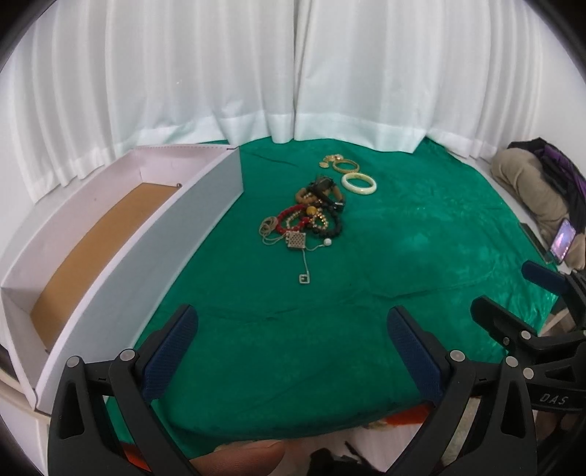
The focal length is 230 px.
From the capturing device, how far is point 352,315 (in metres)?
0.25

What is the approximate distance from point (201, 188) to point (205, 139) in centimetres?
44.9

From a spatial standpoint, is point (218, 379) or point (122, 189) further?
point (122, 189)

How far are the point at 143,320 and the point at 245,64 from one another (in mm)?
654

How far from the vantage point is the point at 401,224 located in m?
0.37

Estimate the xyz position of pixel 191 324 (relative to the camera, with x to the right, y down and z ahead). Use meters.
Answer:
(-0.048, 0.040, 0.097)

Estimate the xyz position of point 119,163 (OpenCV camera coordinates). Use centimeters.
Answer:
(-39.7, -18.2, 39.1)

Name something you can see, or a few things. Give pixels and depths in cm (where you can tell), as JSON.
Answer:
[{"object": "long white box", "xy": [176, 242], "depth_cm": 27.3}, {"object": "red bead bracelet", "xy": [291, 220]}, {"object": "white pearl", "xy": [327, 242], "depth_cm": 33.4}, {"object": "white bangle", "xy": [359, 183]}, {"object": "square mesh pendant", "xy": [296, 240]}, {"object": "green cloth", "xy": [403, 256], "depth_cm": 32.0}]

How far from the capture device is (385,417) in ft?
0.54

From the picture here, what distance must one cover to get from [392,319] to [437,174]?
621mm

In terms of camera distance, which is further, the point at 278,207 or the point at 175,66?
the point at 175,66

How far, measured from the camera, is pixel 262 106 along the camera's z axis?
58.4 cm

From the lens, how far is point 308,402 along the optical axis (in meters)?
0.18

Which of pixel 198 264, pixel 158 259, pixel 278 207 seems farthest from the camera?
pixel 278 207

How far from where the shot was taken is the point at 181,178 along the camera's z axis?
43.9 centimetres

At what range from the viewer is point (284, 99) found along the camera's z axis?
1.786ft

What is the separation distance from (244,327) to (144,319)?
132 mm

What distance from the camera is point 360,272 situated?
300 mm
